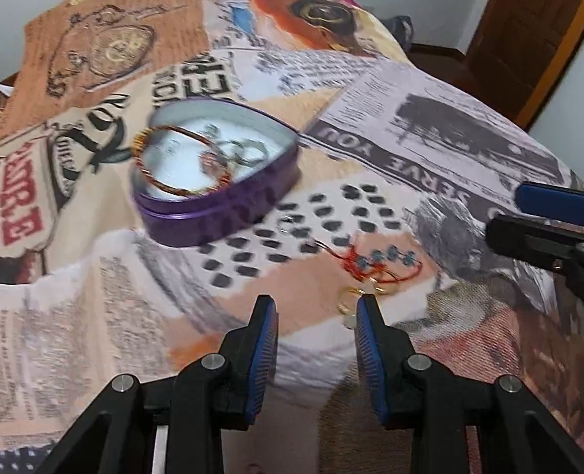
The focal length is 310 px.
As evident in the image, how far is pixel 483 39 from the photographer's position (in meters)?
1.413

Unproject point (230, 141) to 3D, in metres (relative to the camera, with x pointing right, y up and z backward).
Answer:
(-0.039, 0.059, -0.180)

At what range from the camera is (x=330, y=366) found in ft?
0.384

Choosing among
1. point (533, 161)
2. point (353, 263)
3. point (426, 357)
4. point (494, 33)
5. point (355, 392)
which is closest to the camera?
point (426, 357)

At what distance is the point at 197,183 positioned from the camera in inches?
6.13

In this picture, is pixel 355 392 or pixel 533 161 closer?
pixel 355 392

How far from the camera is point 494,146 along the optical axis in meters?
0.224

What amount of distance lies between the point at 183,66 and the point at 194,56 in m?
0.142

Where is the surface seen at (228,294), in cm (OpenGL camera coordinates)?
(-3.0, -2.7, -14.1)

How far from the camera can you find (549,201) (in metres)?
0.117

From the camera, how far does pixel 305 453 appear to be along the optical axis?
92mm

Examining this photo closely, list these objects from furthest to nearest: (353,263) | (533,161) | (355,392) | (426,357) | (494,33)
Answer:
(494,33) → (533,161) → (353,263) → (355,392) → (426,357)

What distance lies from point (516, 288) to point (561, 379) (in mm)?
62

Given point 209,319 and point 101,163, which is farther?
point 101,163

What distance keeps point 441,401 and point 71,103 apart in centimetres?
52.2

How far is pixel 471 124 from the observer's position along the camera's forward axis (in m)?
0.242

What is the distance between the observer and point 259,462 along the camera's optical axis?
9.1 centimetres

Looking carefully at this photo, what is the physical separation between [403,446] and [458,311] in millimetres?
73

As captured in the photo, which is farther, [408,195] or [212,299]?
[408,195]

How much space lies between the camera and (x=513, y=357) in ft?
0.328

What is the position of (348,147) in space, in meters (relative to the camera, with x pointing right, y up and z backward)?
(0.041, 0.066, -0.215)

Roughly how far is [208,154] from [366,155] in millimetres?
110

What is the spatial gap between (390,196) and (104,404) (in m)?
0.184
